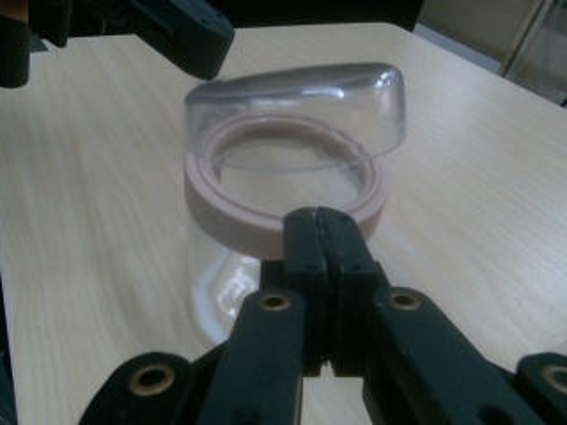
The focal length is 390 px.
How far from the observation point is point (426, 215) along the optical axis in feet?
0.93

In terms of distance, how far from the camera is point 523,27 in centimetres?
140.3

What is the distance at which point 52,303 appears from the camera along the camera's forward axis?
190 millimetres

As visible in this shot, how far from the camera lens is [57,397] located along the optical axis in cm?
15.8

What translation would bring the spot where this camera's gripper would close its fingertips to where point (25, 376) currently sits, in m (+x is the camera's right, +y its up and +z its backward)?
(-0.119, -0.062, -0.050)

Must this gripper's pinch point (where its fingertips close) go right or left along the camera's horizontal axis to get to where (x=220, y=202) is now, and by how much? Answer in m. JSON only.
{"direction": "left", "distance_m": 0.028}

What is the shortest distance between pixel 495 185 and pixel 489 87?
0.740 ft

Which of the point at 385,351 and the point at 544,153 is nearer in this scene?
the point at 385,351

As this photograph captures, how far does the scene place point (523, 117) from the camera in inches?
17.00

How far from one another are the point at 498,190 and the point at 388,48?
0.30 meters

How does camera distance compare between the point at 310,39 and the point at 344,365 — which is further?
the point at 310,39

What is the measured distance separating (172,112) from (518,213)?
29.6 cm

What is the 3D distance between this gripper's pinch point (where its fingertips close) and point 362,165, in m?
0.06

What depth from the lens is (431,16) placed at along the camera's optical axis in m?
1.67

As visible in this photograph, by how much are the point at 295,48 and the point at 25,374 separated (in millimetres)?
440

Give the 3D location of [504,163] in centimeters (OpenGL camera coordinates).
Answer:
(20.1, 4.5, -35.2)

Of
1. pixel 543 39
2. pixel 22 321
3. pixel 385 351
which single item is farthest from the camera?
pixel 543 39

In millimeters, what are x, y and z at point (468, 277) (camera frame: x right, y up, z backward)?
(117, -41, -243)

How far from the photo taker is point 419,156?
34.1cm

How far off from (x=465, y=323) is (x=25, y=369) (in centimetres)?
22.1

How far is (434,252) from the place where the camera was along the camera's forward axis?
0.26m

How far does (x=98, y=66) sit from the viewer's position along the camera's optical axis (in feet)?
1.24

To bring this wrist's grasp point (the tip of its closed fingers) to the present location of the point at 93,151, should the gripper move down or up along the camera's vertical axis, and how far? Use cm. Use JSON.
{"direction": "up", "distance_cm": 5.4}

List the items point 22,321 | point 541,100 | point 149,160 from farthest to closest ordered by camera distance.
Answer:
point 541,100
point 149,160
point 22,321

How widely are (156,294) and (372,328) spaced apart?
15.8 cm

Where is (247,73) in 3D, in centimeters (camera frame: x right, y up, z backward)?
(-3.9, 15.0, -41.3)

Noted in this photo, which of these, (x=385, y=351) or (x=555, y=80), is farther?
(x=555, y=80)
